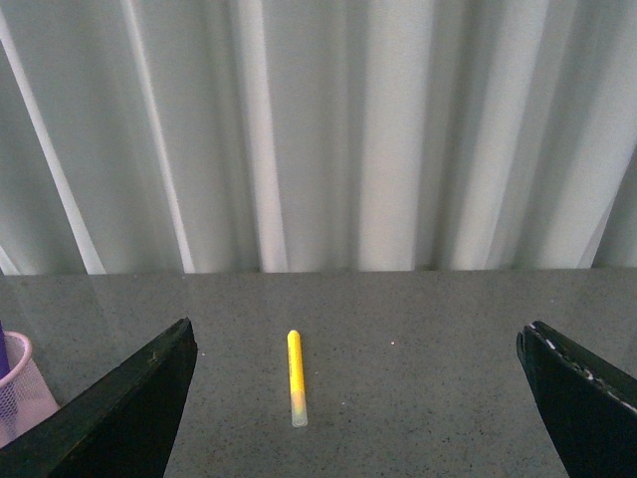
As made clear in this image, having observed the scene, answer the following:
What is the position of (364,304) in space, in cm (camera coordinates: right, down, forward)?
(6.6, 8.7, 57.4)

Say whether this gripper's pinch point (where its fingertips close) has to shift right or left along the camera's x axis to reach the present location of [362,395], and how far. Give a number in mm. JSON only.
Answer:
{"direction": "right", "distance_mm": 40}

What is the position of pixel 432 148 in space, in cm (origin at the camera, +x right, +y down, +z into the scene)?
(16.7, -14.0, 58.2)

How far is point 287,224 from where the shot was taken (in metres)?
0.61

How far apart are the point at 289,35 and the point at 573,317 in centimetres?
52.9

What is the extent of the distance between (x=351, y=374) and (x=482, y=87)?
406 millimetres

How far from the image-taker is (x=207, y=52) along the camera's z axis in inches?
20.22

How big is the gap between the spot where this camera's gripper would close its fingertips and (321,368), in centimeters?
38.9

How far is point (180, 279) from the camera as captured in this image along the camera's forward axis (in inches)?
25.27

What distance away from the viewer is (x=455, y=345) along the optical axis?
0.50 m

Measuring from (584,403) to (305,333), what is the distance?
0.46 m

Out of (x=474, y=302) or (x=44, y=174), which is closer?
(x=474, y=302)

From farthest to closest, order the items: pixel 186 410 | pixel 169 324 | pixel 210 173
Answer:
pixel 210 173
pixel 169 324
pixel 186 410

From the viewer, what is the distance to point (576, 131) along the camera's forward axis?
558 millimetres

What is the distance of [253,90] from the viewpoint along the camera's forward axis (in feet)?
1.67

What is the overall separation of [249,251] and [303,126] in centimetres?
24.1

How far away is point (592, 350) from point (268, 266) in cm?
46.7

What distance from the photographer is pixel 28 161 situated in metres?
0.60

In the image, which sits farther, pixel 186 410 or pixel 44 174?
pixel 44 174

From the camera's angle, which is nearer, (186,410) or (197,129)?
(186,410)

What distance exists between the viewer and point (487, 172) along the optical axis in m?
0.56

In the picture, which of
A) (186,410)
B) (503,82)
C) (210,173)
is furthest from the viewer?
(210,173)

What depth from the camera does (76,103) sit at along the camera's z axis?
0.53 metres

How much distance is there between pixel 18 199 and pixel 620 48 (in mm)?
872

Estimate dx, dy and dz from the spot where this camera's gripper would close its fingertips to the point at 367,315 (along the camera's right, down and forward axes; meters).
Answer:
(0.060, 0.077, 0.453)

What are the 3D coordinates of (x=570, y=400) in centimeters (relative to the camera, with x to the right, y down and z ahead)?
(5.2, 3.3, 8.1)

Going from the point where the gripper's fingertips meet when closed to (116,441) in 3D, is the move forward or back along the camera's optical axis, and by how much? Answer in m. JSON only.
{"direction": "back", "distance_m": 0.031}
